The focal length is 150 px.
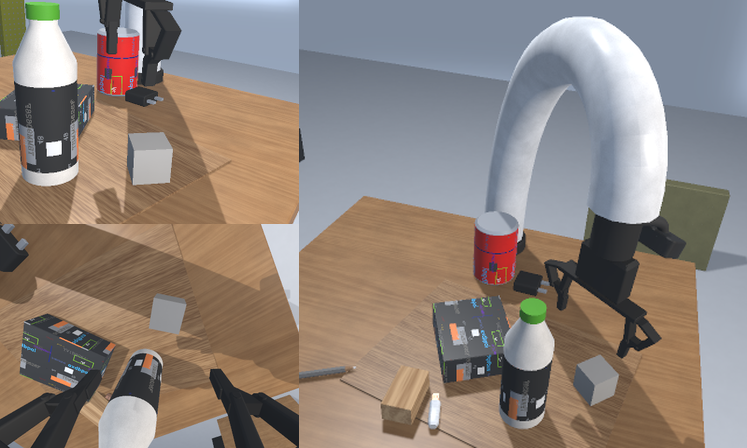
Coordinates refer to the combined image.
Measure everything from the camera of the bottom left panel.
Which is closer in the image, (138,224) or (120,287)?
(138,224)

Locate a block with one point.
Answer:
(94, 408)

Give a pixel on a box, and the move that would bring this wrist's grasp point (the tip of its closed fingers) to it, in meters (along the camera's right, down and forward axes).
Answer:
(61,353), offset (-0.134, -0.006, 0.107)

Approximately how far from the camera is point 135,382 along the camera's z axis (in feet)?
0.58

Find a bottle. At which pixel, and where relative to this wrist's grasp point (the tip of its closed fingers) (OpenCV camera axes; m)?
[133, 404], offset (-0.020, 0.037, 0.028)

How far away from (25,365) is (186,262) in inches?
11.44

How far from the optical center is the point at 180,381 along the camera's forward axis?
270mm

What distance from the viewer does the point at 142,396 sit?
0.16m

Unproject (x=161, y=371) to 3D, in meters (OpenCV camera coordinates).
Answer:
(0.019, 0.056, 0.229)

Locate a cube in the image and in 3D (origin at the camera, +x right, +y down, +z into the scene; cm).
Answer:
(167, 314), at (2.3, -2.7, 18.1)

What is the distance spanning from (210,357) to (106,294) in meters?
0.20

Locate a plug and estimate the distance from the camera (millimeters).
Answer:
(2,247), 204 millimeters

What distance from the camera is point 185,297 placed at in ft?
0.68

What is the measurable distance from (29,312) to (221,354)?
0.33 meters

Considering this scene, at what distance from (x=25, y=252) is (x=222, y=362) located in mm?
340

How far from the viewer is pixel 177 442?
5.921 feet

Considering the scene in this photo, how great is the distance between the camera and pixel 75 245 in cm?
20.7

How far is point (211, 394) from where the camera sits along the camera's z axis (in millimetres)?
274

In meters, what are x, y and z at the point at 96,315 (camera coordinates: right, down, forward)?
(-0.082, -0.032, 0.241)

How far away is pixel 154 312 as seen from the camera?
18.3 centimetres
